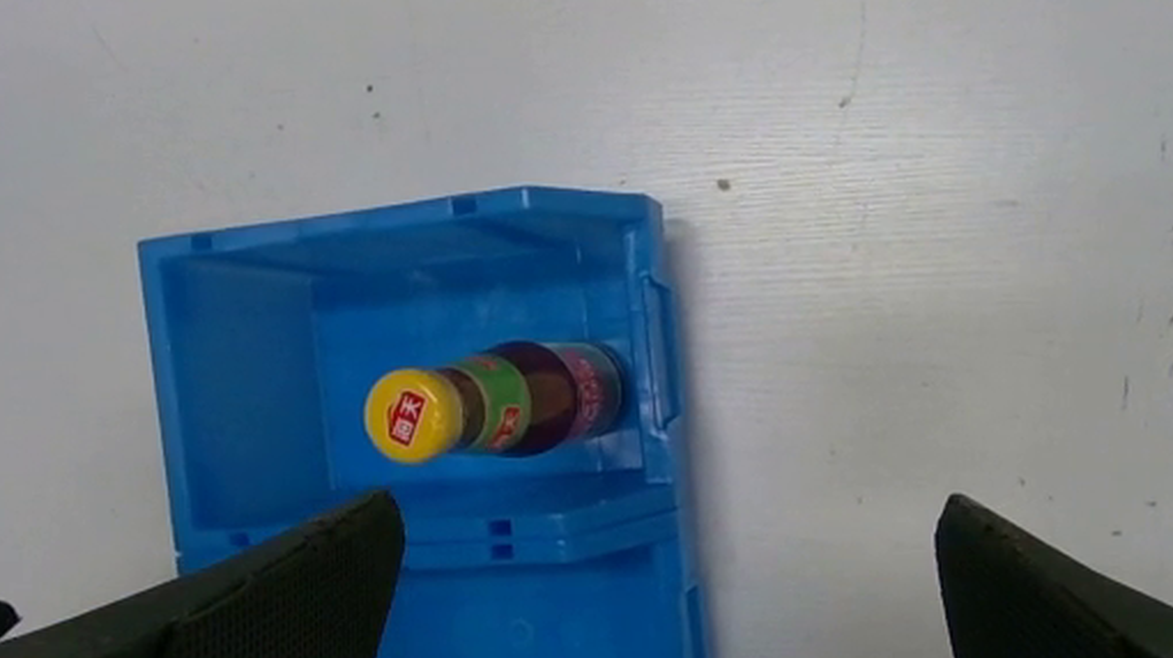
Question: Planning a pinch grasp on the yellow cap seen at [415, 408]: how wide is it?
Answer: 3.4 centimetres.

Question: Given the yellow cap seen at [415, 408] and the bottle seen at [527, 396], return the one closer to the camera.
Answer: The yellow cap.

